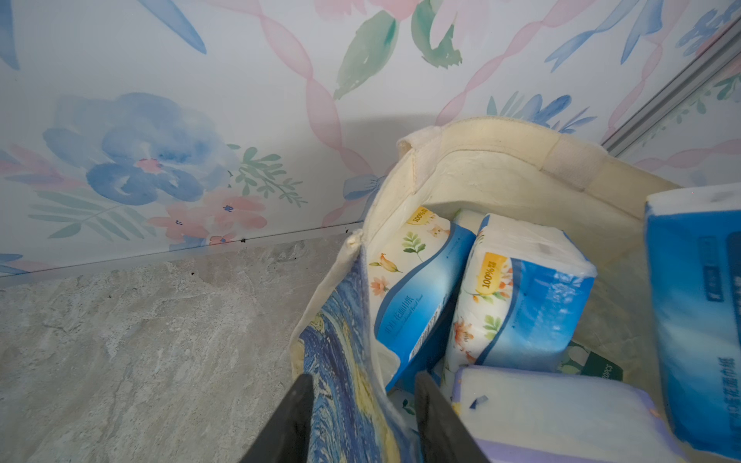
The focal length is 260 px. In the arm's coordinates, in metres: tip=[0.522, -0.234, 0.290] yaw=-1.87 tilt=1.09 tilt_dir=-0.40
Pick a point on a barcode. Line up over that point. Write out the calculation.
Barcode: at (430, 325)
Where the gripper would land: (342, 400)
Error right in the picture ≈ 0.059 m
Error up in the picture ≈ 0.043 m
Picture right, in the arm's axes = (cos(yaw), sin(yaw)) = (cos(-1.87), sin(-1.87)) = (-0.295, -0.956)
Picture up, in the arm's axes = (-sin(yaw), cos(yaw)) = (0.956, -0.295)
Move = error right × picture right + error up × picture up = 0.059 × (-0.295, -0.956) + 0.043 × (0.956, -0.295) = (0.024, -0.069) m
Goal = tip + move = (0.522, -0.234) + (0.024, -0.069) = (0.546, -0.303) m
Length of the move = √(0.024² + (-0.069)²) = 0.073 m
Lined up to begin with (within 0.02 m)? 0.073 ≥ 0.02, so no
